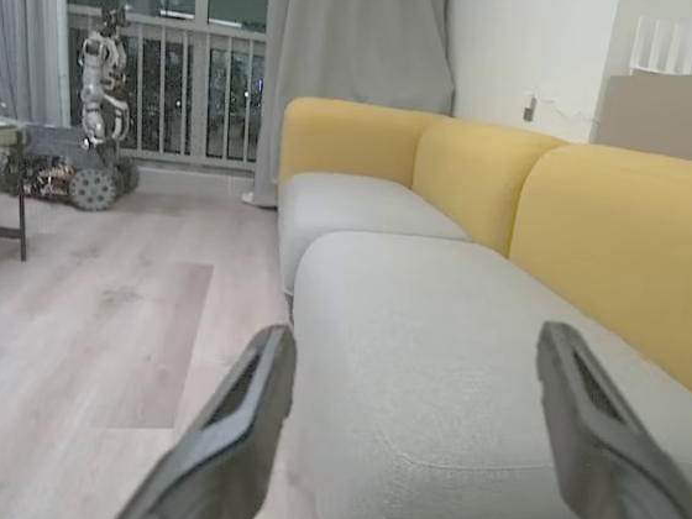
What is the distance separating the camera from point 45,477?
1155 mm

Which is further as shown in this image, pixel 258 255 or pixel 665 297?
pixel 258 255

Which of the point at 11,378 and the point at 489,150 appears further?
the point at 489,150

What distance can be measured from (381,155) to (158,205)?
1254mm

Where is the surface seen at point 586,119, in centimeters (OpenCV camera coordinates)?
(78.2, -45.4, 192.5)

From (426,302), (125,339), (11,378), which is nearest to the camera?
(426,302)

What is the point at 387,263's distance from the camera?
136.8 cm

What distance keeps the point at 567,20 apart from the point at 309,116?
3.923 ft

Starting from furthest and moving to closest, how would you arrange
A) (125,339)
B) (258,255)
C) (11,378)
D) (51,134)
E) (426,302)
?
1. (51,134)
2. (258,255)
3. (125,339)
4. (11,378)
5. (426,302)

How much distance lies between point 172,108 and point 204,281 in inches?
72.14

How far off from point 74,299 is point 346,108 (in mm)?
1424

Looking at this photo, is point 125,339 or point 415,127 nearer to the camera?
point 125,339

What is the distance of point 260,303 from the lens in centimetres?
207.8

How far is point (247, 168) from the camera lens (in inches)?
150.57

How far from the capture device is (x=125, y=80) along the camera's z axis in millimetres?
3185

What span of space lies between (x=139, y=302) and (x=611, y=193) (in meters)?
1.44

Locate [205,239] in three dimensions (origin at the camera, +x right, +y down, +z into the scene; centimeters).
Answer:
(-60.4, -8.7, 278.3)

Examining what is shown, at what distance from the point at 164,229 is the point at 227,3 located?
60.99 inches

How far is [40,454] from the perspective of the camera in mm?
1227

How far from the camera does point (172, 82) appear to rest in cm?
369.0

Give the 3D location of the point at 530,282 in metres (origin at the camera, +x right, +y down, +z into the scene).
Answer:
(0.415, 0.053, 1.348)

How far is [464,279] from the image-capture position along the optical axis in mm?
1306

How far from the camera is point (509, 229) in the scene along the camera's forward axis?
1805mm
